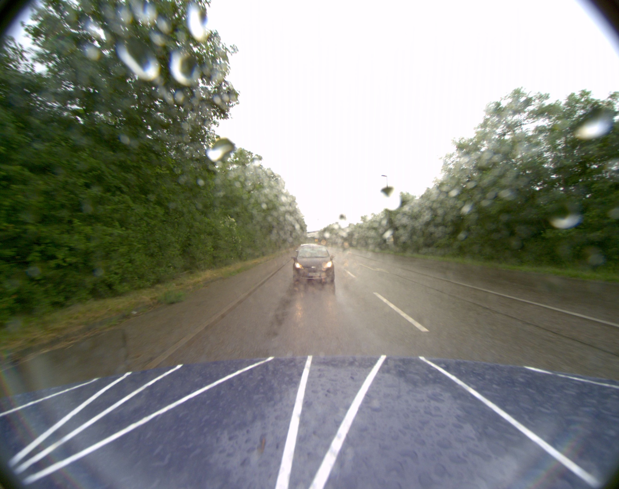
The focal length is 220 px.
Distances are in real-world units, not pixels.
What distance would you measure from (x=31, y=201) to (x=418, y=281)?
1106 centimetres

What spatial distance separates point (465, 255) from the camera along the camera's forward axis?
52.3 ft

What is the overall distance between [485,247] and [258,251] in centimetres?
1795

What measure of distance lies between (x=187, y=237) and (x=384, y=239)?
27.9m

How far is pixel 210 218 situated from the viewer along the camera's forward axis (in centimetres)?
1212

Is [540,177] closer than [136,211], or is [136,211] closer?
[136,211]

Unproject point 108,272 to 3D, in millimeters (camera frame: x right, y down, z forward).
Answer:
(-4961, 625, 5341)

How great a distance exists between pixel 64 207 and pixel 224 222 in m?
9.64

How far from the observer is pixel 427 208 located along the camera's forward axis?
21.6m

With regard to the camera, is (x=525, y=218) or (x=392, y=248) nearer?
(x=525, y=218)

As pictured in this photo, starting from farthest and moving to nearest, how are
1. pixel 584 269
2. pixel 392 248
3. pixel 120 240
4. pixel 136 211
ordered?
pixel 392 248 > pixel 584 269 > pixel 136 211 > pixel 120 240

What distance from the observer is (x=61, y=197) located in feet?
15.4

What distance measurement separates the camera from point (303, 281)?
8.16m

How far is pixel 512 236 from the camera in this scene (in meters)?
12.7

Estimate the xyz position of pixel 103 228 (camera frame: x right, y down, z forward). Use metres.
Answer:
(-5.25, -0.46, 5.51)

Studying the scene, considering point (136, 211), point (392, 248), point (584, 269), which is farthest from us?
point (392, 248)

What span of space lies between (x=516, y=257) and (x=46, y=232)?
1995 centimetres

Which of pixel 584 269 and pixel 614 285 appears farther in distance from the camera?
pixel 584 269

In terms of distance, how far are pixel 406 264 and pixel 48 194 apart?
52.6 ft

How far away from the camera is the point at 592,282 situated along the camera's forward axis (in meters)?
7.30

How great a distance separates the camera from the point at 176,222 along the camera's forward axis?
848 cm

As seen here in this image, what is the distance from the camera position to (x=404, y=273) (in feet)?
35.3

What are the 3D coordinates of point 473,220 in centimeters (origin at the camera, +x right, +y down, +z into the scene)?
(1142, -186, 1521)
